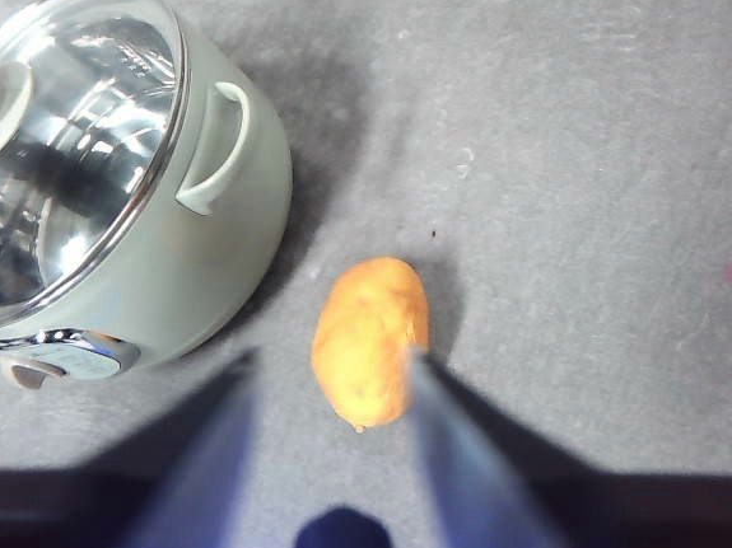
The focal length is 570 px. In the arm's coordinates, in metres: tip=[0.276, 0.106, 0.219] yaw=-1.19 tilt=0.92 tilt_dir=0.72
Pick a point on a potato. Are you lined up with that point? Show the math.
Potato: at (369, 342)
Going straight down, the gripper lands at: (491, 467)
Error right in the picture ≈ -0.043 m
Error up in the picture ≈ 0.055 m
Picture right, in the arm's axes = (cos(yaw), sin(yaw)) = (cos(-1.19), sin(-1.19)) = (0.372, -0.928)
Picture up, in the arm's axes = (-sin(yaw), cos(yaw)) = (0.928, 0.372)
Move = error right * picture right + error up * picture up = -0.043 * (0.372, -0.928) + 0.055 * (0.928, 0.372) = (0.035, 0.060) m
Goal = tip + move = (0.276, 0.106) + (0.035, 0.060) = (0.311, 0.166) m
Length of the move = sqrt(0.035^2 + 0.060^2) = 0.069 m
Lined up (within 0.02 m)? 0.069 >= 0.02, so no
